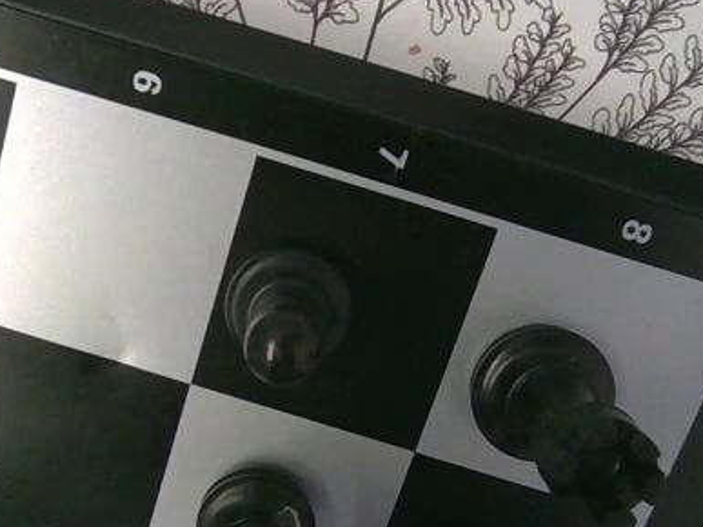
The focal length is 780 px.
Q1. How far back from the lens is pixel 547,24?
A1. Close to 4.4 inches.

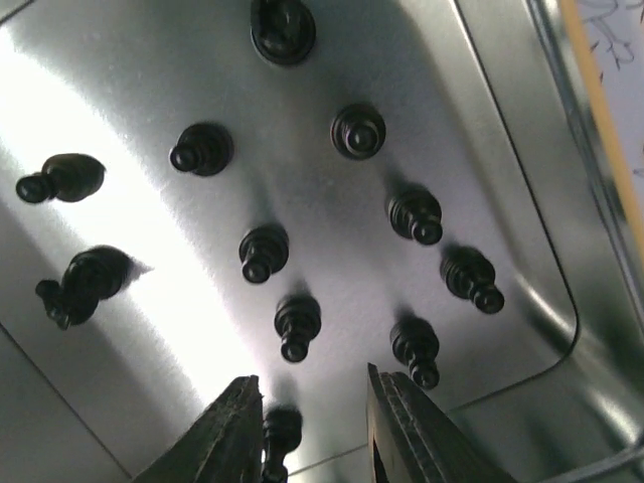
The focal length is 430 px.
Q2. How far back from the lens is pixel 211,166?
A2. Close to 4.9 inches.

